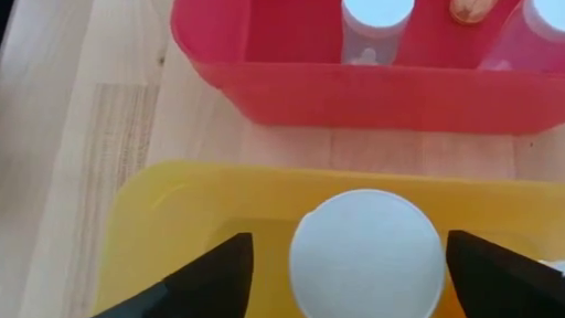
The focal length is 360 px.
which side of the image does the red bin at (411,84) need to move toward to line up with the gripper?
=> Left
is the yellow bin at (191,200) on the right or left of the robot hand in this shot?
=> Left
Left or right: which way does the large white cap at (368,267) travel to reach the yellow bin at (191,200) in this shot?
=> Left
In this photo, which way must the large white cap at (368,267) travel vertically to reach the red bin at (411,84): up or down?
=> Up
